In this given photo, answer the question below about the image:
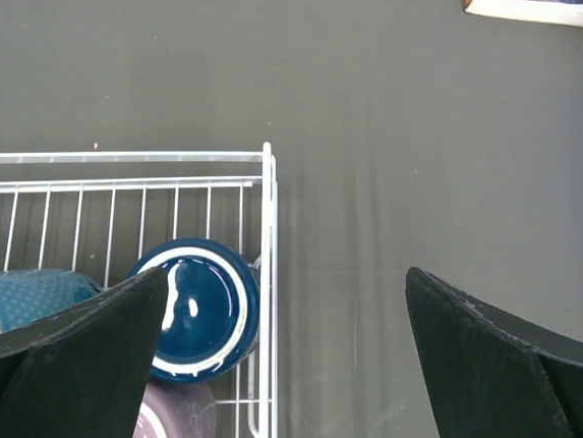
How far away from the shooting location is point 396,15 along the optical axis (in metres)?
0.425

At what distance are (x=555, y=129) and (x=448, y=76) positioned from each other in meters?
0.120

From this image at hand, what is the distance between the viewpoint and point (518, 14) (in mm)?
420

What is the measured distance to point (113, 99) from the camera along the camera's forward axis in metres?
0.397

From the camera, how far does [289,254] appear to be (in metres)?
0.365

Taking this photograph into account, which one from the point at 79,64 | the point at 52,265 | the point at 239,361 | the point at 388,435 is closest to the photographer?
the point at 239,361

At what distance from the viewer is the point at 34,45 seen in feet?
1.344

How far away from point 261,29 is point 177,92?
0.112 meters

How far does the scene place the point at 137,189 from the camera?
0.377 m

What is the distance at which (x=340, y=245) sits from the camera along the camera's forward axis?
36.7 centimetres

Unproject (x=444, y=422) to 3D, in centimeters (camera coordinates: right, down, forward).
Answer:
(4.3, 5.8, 11.1)

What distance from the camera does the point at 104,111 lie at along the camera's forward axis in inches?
15.52

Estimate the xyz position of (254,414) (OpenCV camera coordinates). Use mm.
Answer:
(-31, 163, 331)

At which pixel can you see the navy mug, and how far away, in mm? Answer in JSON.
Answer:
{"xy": [199, 308], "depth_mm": 228}

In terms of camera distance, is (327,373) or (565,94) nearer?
(327,373)

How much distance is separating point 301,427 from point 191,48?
1.235ft

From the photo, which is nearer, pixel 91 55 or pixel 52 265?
pixel 52 265

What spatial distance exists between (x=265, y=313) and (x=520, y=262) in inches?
10.47
